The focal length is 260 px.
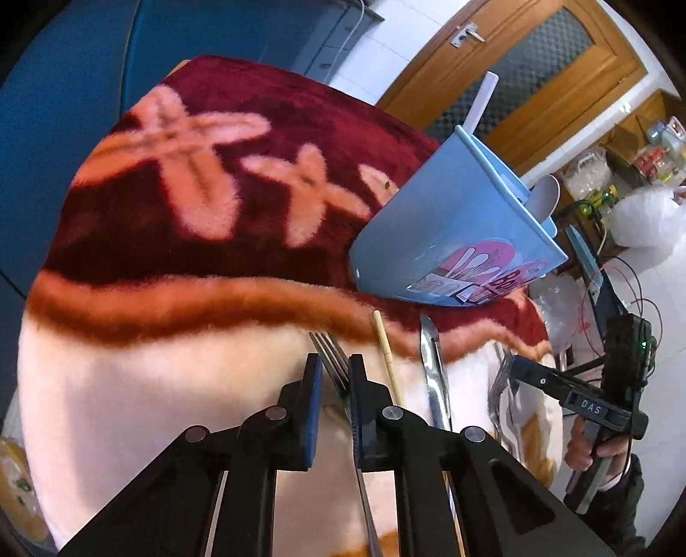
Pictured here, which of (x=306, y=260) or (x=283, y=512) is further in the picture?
(x=306, y=260)

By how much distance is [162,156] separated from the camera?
0.417 ft

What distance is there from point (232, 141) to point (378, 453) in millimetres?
207

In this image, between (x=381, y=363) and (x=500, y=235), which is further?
(x=381, y=363)

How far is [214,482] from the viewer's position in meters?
0.053

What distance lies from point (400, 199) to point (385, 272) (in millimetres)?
47

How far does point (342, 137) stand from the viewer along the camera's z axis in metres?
0.240

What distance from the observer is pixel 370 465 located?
64 millimetres

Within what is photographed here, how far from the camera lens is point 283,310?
13.3 cm

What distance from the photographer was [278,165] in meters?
0.175

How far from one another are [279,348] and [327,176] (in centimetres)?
14.2

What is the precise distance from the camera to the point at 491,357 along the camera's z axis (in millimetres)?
214

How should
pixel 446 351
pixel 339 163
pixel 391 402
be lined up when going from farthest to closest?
1. pixel 339 163
2. pixel 446 351
3. pixel 391 402

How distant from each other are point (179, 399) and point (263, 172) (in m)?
0.150

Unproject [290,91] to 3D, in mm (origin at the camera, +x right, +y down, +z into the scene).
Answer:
(-54, -234, 238)

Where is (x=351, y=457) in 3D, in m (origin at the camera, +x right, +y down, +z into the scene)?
(0.008, 0.084, 0.117)

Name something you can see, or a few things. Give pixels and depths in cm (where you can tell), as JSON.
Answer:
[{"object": "wooden door", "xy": [535, 64]}, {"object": "metal fork", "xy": [330, 347], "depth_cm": 13.7}, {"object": "metal knife", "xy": [433, 364], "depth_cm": 16.9}, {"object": "chopstick", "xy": [386, 351], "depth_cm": 15.0}]

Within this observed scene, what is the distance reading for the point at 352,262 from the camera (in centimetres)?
18.7
